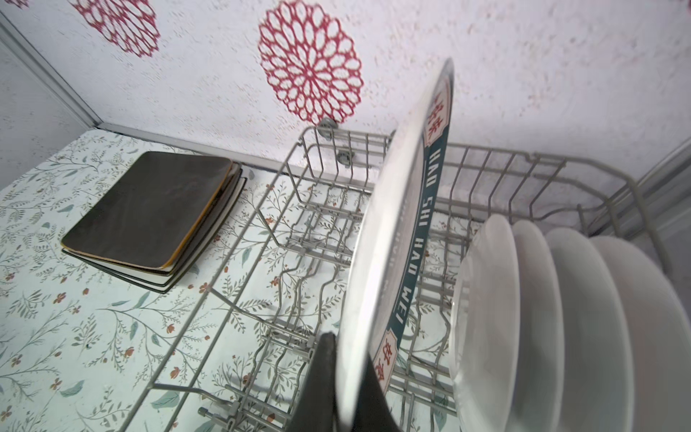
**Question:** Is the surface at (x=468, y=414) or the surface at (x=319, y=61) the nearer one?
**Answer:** surface at (x=468, y=414)

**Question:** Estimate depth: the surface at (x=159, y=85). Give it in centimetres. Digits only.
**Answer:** 50.8

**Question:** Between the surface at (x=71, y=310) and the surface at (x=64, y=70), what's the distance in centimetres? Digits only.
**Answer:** 59.3

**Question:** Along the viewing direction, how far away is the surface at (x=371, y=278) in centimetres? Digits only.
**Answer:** 6.9

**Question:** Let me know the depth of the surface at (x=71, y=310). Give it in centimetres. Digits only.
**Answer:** 36.2

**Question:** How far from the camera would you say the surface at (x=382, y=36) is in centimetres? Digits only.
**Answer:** 29.4

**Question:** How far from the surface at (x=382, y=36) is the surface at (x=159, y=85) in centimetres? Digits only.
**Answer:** 48.6

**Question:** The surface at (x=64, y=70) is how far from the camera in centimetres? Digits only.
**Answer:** 59.7

